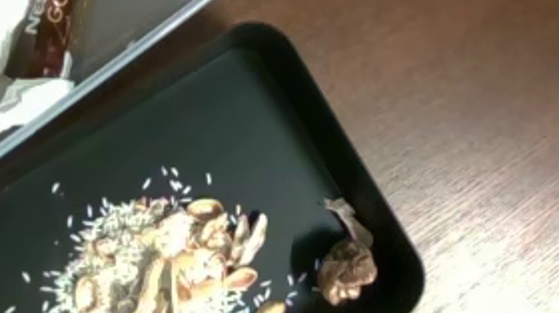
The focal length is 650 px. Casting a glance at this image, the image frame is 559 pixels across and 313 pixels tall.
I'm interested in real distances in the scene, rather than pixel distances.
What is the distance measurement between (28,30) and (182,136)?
110mm

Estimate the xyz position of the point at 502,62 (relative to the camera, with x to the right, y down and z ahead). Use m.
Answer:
(0.141, -0.061, 0.434)

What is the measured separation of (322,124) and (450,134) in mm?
96

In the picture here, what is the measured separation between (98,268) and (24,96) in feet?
0.39

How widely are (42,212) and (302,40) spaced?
0.611ft

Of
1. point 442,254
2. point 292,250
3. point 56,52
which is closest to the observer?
point 56,52

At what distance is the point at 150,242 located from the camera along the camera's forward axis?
1.232 feet

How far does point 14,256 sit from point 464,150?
0.928ft

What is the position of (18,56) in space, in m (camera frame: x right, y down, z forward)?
(-0.132, -0.050, 0.312)

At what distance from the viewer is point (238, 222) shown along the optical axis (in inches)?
15.34

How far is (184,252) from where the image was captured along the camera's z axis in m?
0.38

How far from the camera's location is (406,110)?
1.375ft

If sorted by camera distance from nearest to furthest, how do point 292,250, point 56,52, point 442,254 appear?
point 56,52 < point 292,250 < point 442,254

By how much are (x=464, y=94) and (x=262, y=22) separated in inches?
5.78

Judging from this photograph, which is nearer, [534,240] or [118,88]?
[118,88]

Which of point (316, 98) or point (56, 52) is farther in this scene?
point (316, 98)

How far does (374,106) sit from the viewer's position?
414 mm

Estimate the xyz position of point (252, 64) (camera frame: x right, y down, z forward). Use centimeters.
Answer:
(-1.7, -5.5, 38.9)

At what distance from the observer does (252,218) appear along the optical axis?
0.39 metres

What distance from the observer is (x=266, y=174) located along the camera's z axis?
394 millimetres

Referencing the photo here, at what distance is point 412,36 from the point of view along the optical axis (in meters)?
0.42

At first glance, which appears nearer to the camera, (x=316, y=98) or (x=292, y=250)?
(x=316, y=98)

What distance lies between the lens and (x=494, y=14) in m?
0.43
